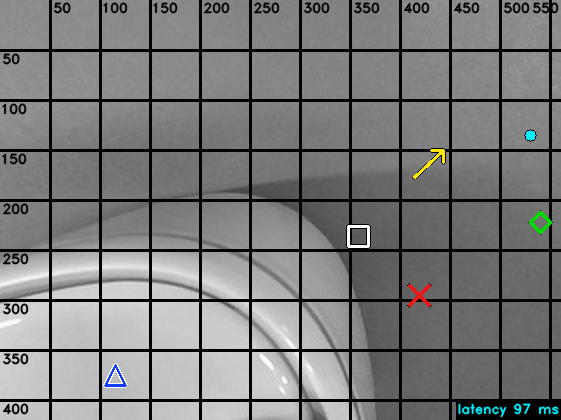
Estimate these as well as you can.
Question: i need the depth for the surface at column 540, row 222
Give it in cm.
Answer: about 27.3 cm

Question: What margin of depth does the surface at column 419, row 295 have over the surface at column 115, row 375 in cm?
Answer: about 12.7 cm

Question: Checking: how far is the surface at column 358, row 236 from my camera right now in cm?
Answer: about 28.6 cm

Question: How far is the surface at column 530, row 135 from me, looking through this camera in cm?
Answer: about 26.8 cm

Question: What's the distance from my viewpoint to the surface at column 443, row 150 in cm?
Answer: about 27.5 cm

